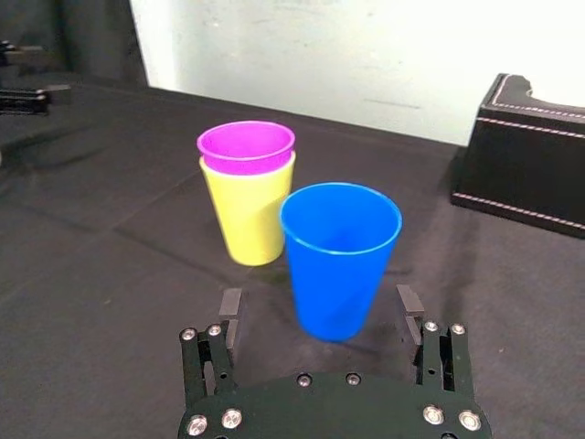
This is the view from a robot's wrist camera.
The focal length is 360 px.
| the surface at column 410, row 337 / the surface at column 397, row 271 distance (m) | 0.117 |
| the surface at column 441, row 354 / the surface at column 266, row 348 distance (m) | 0.105 |
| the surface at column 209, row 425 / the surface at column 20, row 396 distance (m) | 0.151 |
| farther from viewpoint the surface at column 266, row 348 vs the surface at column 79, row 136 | surface at column 79, row 136 |
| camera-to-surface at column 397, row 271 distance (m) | 0.271 |
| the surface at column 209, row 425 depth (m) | 0.109 |
